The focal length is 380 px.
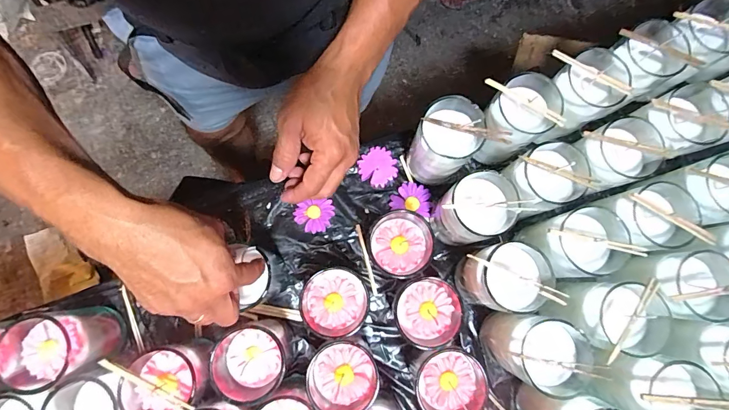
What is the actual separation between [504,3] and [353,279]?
131.1cm

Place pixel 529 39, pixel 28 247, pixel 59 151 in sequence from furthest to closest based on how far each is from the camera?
pixel 28 247, pixel 529 39, pixel 59 151

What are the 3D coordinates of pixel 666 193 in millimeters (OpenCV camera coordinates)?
(317, -12, 389)

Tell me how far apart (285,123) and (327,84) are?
0.173ft

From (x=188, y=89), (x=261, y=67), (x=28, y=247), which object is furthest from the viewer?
(x=28, y=247)

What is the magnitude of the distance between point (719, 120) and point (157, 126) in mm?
1390

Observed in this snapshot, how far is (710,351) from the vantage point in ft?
1.20

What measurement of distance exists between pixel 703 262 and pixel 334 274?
1.256 feet

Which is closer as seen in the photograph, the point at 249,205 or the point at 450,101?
the point at 450,101

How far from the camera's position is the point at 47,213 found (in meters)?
0.27

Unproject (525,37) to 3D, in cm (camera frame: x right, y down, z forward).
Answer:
(33.5, -34.7, 77.0)

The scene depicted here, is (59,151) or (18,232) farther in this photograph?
(18,232)

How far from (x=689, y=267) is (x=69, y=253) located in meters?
1.46

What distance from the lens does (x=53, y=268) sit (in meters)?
1.14

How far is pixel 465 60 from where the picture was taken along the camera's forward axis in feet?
4.27

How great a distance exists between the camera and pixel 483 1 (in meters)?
1.32

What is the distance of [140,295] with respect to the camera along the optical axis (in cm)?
31.1

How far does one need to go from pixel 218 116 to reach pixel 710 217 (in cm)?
67.8

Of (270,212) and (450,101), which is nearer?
(450,101)

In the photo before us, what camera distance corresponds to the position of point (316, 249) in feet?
1.58

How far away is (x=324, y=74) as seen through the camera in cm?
34.5

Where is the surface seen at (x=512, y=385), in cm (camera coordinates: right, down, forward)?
(17.9, 21.8, 45.4)

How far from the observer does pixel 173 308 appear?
319 millimetres
